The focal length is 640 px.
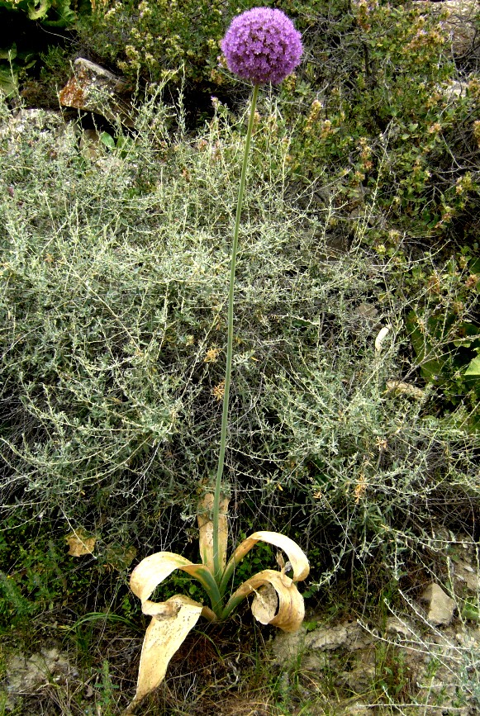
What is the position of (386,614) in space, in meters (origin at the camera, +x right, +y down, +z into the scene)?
(0.53, 0.92, 2.28)

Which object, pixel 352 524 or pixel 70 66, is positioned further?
pixel 70 66

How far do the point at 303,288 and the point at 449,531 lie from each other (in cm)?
119

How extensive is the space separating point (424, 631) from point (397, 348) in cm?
106

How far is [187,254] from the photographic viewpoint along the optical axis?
2.57 meters

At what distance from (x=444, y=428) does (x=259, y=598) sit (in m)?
1.01

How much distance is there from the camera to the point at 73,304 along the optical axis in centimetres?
256

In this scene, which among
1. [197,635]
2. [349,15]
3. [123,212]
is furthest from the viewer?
[349,15]

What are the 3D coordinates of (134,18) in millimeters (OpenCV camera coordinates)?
(-723, -2322, 4344)

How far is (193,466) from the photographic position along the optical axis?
2.38 m

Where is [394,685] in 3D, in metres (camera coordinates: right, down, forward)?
(0.50, 1.07, 2.07)

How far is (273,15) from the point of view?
1.60 meters

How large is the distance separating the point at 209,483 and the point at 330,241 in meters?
1.64

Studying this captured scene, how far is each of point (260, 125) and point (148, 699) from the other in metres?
2.79

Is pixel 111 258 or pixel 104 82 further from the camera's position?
pixel 104 82

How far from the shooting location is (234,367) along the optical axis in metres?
2.57

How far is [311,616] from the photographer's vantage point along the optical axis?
2.30 meters

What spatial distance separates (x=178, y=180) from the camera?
3.21 meters

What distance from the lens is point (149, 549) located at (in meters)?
2.42

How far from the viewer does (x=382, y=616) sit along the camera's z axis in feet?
7.46

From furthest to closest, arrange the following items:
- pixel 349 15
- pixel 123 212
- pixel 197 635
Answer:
pixel 349 15 → pixel 123 212 → pixel 197 635

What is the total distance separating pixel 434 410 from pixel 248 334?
0.98m
